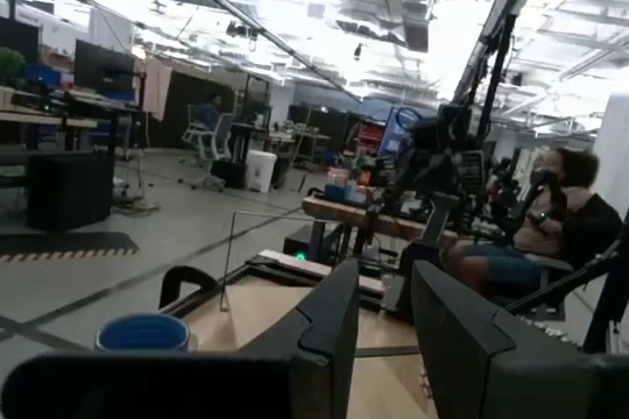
For the blue mug, what's the left/right correction for the gripper? (Unit: inches) -> 9.4 inches left
How far ahead of the fingertips is the blue mug, measured along the gripper's pointing direction? (Unit: inches) -> About 9.8 inches
